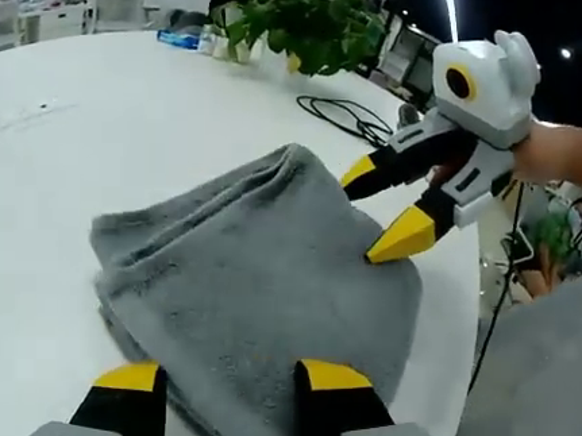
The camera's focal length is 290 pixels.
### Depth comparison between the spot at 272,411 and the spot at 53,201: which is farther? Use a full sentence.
In this photo, of the spot at 272,411 and the spot at 53,201, the more distant one is the spot at 53,201.

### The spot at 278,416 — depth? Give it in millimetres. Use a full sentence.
In this image, the depth of the spot at 278,416 is roughly 103 millimeters.

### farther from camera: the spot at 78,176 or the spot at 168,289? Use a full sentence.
Comparing the spot at 78,176 with the spot at 168,289, the object at greater depth is the spot at 78,176.

